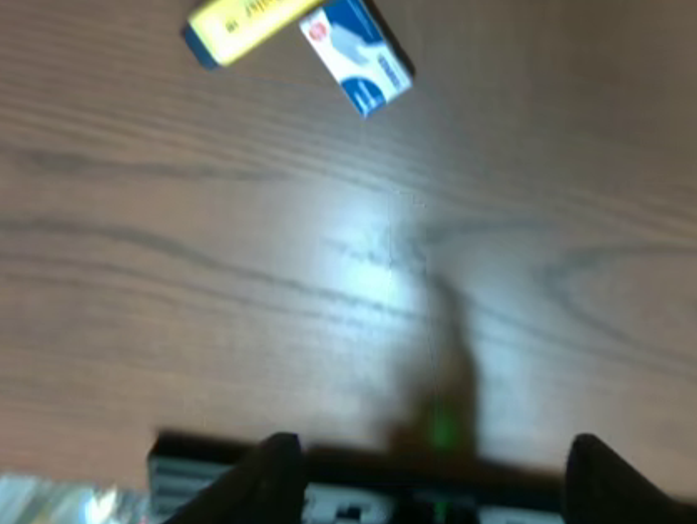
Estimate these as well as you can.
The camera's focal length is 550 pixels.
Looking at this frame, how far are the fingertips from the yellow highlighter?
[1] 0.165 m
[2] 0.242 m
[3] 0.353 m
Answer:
[2] 0.242 m
